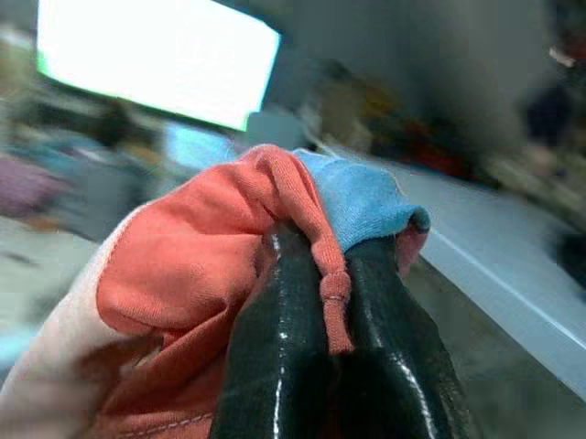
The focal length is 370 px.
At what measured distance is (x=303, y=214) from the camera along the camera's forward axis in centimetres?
8.4

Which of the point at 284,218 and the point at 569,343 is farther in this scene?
the point at 569,343

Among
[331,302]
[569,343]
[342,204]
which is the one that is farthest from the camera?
[569,343]

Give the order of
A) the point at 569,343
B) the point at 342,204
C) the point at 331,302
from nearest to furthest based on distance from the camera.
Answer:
the point at 331,302
the point at 342,204
the point at 569,343

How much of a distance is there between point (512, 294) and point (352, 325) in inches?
17.46

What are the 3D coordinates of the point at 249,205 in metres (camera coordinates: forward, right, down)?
(0.107, -0.014, -0.004)

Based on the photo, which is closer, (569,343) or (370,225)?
(370,225)

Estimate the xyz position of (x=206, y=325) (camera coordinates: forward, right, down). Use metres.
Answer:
(0.090, -0.022, 0.026)

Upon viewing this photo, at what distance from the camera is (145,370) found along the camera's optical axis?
0.319 feet

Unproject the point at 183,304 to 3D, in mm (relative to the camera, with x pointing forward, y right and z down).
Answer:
(93, -29, 21)

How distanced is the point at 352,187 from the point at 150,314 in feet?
0.199

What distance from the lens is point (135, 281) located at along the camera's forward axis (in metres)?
0.100

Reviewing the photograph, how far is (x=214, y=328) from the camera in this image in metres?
0.090

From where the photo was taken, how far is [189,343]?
0.091 metres

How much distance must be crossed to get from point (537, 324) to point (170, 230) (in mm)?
428

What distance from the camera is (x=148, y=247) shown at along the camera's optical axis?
106 millimetres

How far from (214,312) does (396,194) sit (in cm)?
5.5

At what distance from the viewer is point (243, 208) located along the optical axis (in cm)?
10.6

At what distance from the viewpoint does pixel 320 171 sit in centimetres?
10.6

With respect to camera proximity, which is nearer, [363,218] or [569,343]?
[363,218]

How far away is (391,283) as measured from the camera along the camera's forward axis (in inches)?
2.60
